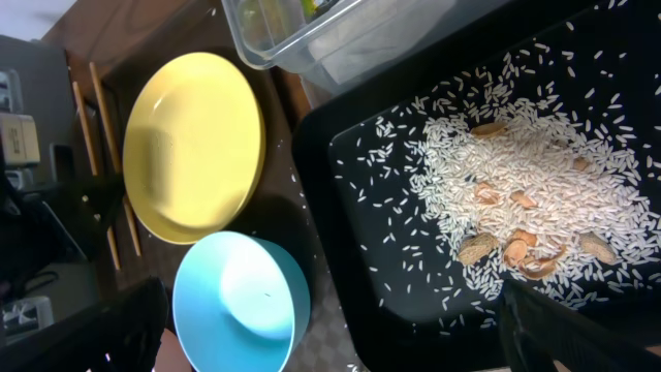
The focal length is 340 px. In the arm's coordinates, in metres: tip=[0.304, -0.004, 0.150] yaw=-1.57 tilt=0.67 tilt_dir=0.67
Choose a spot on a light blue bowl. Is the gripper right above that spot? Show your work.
Light blue bowl: at (242, 293)
Going straight down, the gripper lands at: (427, 251)
Offset right in the image ≈ -0.161 m
Offset up in the image ≈ -0.046 m
Image right, in the arm's axes = (cos(yaw), sin(yaw)) = (cos(-1.57), sin(-1.57)) = (0.001, -1.000)
Image up, in the arm's axes = (-sin(yaw), cos(yaw)) = (1.000, 0.001)
Move = offset right × image right + offset up × image up = -0.161 × (0.001, -1.000) + (-0.046) × (1.000, 0.001) = (-0.046, 0.161) m
Goal = tip + move = (0.304, -0.004) + (-0.046, 0.161) = (0.258, 0.157) m
Length of the move = √((-0.046)² + 0.161²) = 0.167 m
Lined up (within 0.02 m)? 0.167 ≥ 0.02, so no
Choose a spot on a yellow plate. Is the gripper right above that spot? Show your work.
Yellow plate: at (193, 143)
Going straight down, the gripper lands at: (427, 251)
Offset right in the image ≈ -0.226 m
Offset up in the image ≈ 0.095 m
Image right, in the arm's axes = (cos(yaw), sin(yaw)) = (cos(-1.57), sin(-1.57)) = (0.001, -1.000)
Image up, in the arm's axes = (-sin(yaw), cos(yaw)) = (1.000, 0.001)
Move = offset right × image right + offset up × image up = -0.226 × (0.001, -1.000) + 0.095 × (1.000, 0.001) = (0.095, 0.226) m
Goal = tip + move = (0.304, -0.004) + (0.095, 0.226) = (0.399, 0.222) m
Length of the move = √(0.095² + 0.226²) = 0.245 m
Lined up (within 0.02 m)? 0.245 ≥ 0.02, so no
